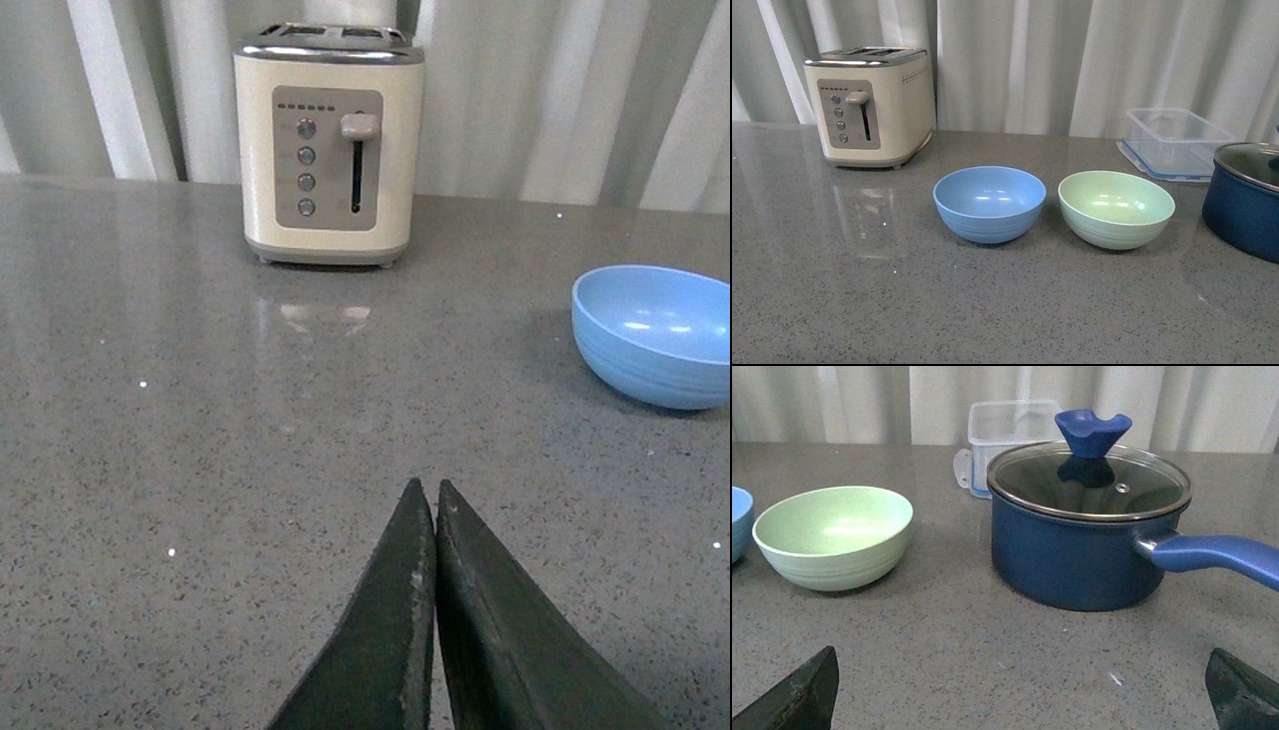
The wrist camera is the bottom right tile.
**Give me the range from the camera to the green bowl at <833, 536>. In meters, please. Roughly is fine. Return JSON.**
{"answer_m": 0.44}

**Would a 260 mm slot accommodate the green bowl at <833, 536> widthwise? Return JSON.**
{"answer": true}

